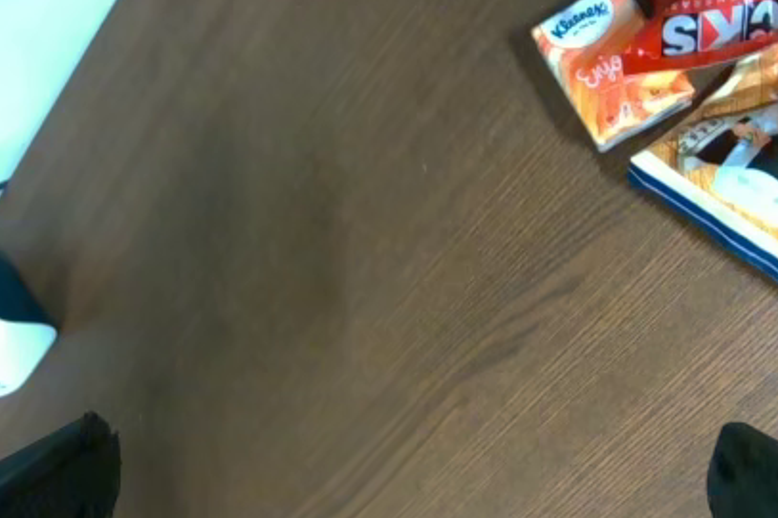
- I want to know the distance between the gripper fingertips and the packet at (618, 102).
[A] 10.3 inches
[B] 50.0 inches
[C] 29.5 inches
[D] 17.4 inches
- [A]
